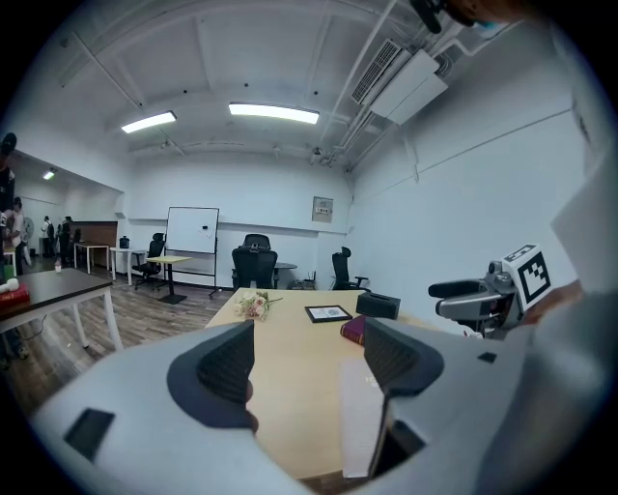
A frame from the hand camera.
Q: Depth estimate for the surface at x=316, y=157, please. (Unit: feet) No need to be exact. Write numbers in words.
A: ten feet
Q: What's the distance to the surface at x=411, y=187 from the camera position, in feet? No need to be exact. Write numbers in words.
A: five feet
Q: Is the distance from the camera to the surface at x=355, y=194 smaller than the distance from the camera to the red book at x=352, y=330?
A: no
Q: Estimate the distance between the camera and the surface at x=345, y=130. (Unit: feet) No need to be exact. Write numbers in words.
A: seven feet
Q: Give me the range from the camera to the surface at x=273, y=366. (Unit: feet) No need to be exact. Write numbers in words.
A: one foot
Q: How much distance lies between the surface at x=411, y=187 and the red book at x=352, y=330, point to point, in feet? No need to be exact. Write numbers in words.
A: six feet
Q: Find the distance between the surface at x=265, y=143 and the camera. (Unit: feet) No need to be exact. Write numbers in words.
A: eight feet
